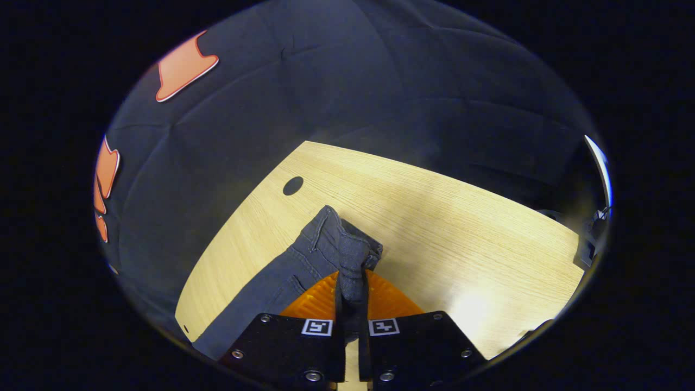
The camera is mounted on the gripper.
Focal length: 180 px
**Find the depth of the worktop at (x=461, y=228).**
18.1 centimeters

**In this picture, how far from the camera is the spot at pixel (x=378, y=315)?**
7.5 centimeters

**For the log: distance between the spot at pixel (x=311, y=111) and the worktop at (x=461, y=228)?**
48.8 centimeters

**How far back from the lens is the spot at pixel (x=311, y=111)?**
43.6 centimeters

